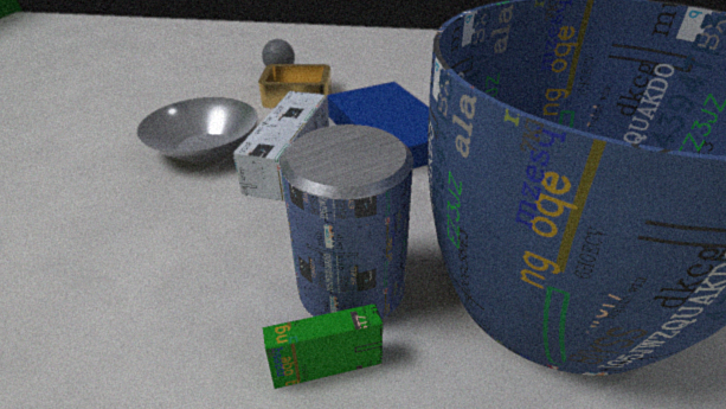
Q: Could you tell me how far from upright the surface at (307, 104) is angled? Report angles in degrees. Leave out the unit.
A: 90
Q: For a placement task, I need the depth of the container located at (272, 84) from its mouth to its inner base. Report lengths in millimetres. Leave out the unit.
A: 20
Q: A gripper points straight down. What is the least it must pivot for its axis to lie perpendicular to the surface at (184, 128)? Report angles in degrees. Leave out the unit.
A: 40
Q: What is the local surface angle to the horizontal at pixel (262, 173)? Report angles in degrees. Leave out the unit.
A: 90
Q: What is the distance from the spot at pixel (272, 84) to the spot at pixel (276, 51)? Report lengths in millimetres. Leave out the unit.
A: 91
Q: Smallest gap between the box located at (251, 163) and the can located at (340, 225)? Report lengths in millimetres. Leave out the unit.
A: 82
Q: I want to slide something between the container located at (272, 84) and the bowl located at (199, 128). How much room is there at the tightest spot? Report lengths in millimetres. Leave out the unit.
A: 48
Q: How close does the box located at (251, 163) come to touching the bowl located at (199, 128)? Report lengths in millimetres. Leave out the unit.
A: 15
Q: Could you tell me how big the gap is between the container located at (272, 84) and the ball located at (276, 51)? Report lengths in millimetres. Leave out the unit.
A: 23
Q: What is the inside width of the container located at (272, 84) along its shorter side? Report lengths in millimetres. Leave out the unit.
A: 48
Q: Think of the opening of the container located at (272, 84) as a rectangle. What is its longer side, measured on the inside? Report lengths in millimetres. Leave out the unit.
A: 63
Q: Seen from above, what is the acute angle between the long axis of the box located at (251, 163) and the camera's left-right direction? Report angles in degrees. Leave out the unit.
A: 75
